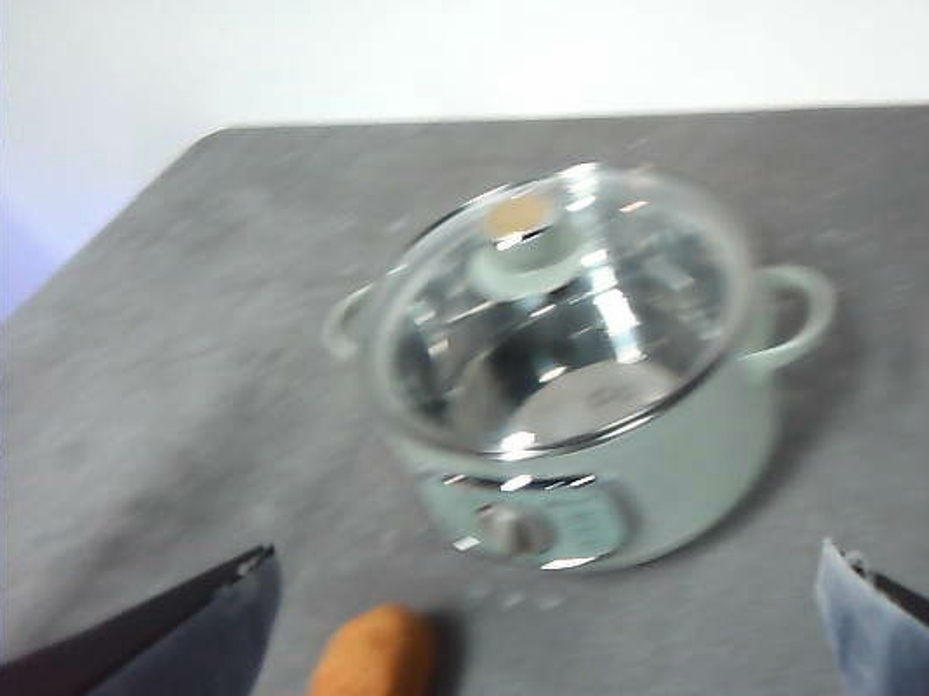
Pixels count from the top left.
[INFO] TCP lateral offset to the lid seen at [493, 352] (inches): left 2.0
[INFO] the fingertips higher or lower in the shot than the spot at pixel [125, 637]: higher
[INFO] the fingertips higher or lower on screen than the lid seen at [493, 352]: lower
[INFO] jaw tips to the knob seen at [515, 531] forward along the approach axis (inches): 9.7
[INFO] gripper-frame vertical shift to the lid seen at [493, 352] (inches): down 3.5
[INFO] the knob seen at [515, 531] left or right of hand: left
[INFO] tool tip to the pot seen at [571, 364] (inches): 17.7
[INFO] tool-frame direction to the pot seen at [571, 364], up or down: down
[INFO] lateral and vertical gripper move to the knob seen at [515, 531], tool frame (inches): left 1.0, down 5.3
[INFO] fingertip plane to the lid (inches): 16.6
